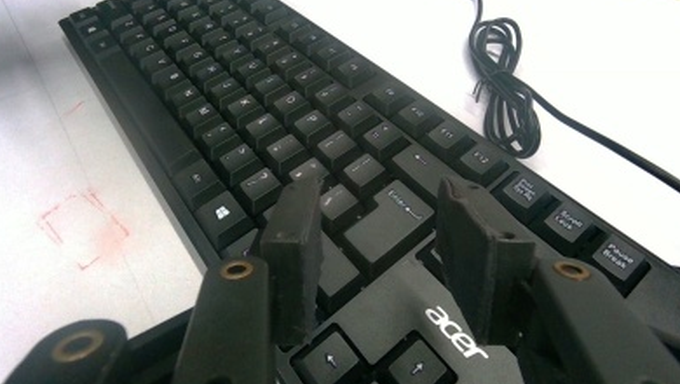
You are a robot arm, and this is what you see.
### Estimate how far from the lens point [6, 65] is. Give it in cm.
26.0

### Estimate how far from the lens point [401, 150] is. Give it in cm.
17.1

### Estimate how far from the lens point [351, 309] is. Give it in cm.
13.1

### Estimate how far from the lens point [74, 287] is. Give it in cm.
16.1

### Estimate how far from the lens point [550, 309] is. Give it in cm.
6.2

